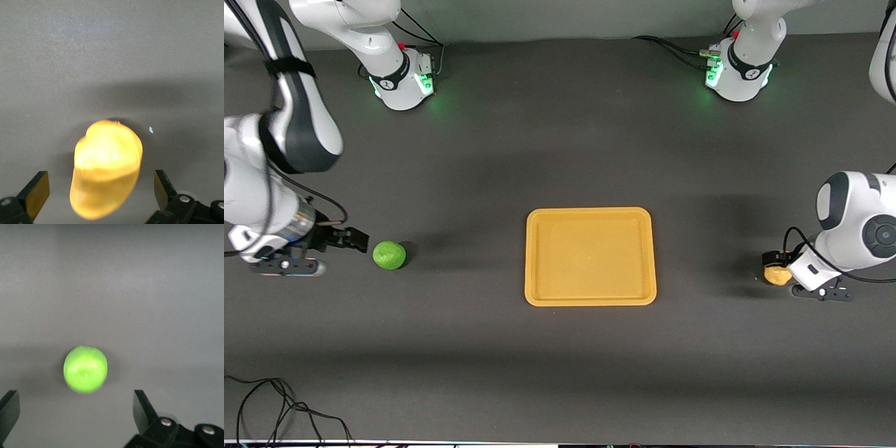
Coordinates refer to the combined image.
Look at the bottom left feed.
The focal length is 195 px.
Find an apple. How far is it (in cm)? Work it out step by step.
Location: (85, 369)
Opposite edges: (63, 369), (107, 369)
Size in the image = 107 - 63 = 44 px
Actual size: about 7.3 cm
Distance from the camera = focal length * actual size / size in the image = 195 * 7.3 / 44 = 32.4 cm
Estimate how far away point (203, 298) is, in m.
0.360
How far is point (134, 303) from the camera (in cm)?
36.0
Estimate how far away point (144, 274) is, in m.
0.355
